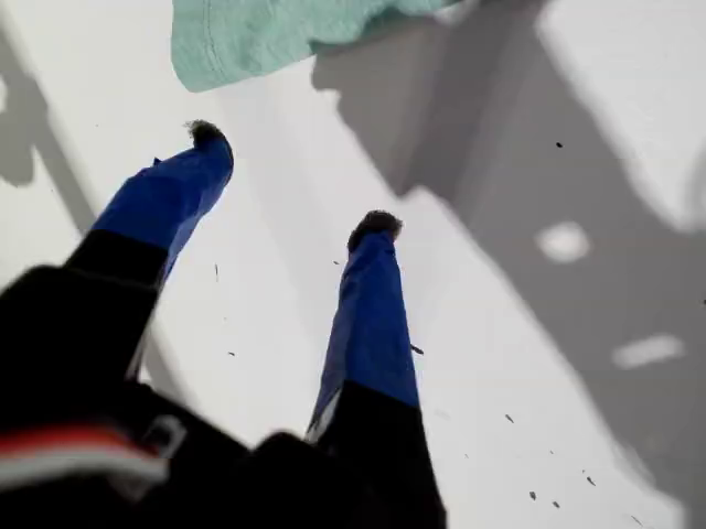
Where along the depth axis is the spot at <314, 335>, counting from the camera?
0.248 meters.
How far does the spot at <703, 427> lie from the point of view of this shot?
0.167 meters.
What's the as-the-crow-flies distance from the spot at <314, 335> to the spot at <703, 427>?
0.150 meters.
